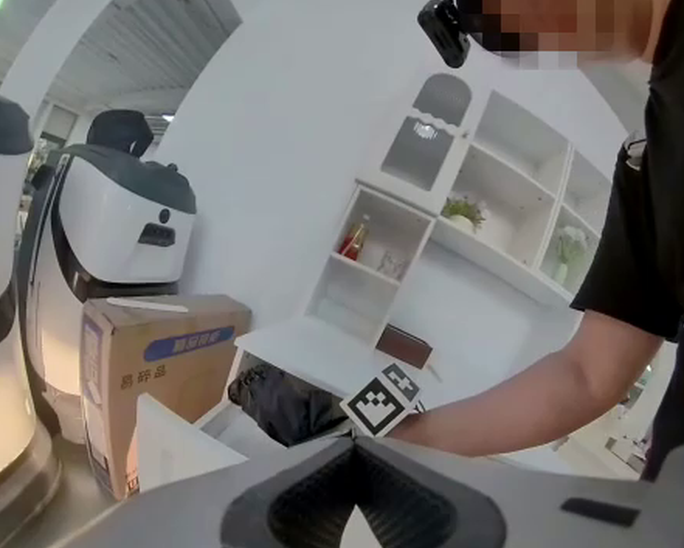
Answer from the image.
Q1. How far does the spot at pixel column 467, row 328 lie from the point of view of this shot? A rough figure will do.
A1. Roughly 935 mm.

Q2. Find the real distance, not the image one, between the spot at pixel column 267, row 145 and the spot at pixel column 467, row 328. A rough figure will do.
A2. Roughly 1281 mm.

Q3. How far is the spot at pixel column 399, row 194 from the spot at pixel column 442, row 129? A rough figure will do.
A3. Roughly 306 mm.

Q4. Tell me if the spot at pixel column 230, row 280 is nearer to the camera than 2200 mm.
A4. Yes.

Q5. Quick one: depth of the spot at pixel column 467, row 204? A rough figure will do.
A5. Roughly 848 mm.

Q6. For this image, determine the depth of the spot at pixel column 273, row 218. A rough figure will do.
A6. Roughly 1065 mm.

